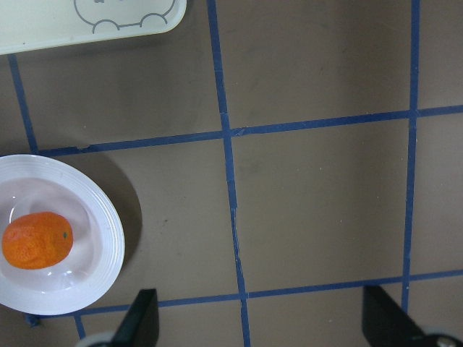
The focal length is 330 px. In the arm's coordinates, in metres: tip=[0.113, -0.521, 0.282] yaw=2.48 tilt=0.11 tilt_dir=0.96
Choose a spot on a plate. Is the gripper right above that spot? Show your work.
Plate: at (37, 183)
Going straight down, the gripper lands at: (241, 173)
Offset right in the picture ≈ -0.258 m
Offset up in the picture ≈ -0.006 m
Picture right, in the arm's axes = (cos(yaw), sin(yaw)) = (cos(2.48), sin(2.48)) = (-0.789, 0.614)
Picture up, in the arm's axes = (-sin(yaw), cos(yaw)) = (-0.614, -0.789)
Move = offset right * picture right + offset up * picture up = -0.258 * (-0.789, 0.614) + (-0.006) * (-0.614, -0.789) = (0.207, -0.154) m
Target = tip + move = (0.113, -0.521) + (0.207, -0.154) = (0.320, -0.675) m
Distance to move = sqrt(0.207^2 + (-0.154)^2) = 0.258 m
Lined up (within 0.02 m)? 0.258 >= 0.02, so no
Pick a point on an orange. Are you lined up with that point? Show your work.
Orange: at (37, 240)
Going straight down, the gripper lands at: (241, 173)
Offset right in the picture ≈ -0.242 m
Offset up in the picture ≈ -0.065 m
Picture right, in the arm's axes = (cos(yaw), sin(yaw)) = (cos(2.48), sin(2.48)) = (-0.789, 0.614)
Picture up, in the arm's axes = (-sin(yaw), cos(yaw)) = (-0.614, -0.789)
Move = offset right * picture right + offset up * picture up = -0.242 * (-0.789, 0.614) + (-0.065) * (-0.614, -0.789) = (0.231, -0.097) m
Target = tip + move = (0.113, -0.521) + (0.231, -0.097) = (0.344, -0.618) m
Distance to move = sqrt(0.231^2 + (-0.097)^2) = 0.251 m
Lined up (within 0.02 m)? 0.251 >= 0.02, so no
